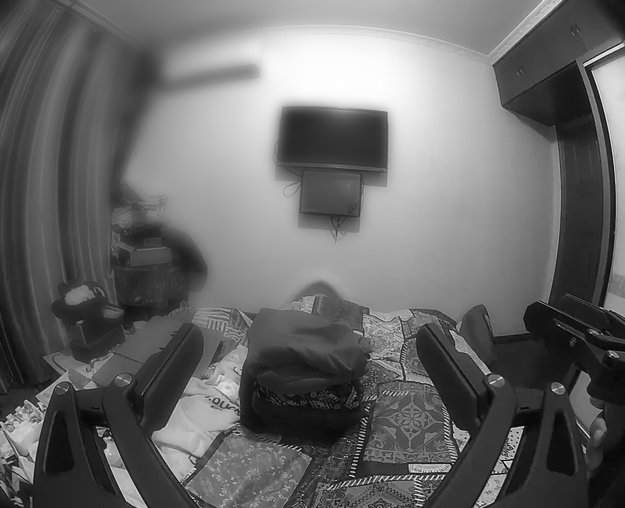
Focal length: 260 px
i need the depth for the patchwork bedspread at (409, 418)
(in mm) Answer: 435
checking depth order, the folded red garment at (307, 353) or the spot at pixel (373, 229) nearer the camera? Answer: folded red garment at (307, 353)
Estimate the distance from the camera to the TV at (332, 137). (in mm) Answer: 1472
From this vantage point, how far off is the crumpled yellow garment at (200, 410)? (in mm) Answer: 428
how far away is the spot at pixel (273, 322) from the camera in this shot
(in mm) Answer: 492
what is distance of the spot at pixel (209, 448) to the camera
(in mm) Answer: 346
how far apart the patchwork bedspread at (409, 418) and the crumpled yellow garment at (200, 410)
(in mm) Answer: 444
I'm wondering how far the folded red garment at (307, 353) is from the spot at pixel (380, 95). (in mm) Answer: 1699
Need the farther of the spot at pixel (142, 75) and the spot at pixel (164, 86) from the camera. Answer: spot at pixel (164, 86)
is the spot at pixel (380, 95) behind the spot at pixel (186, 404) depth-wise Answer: Yep.
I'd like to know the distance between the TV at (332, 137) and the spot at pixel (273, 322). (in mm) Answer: 1319
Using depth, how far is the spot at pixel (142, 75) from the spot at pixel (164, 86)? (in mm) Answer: 240
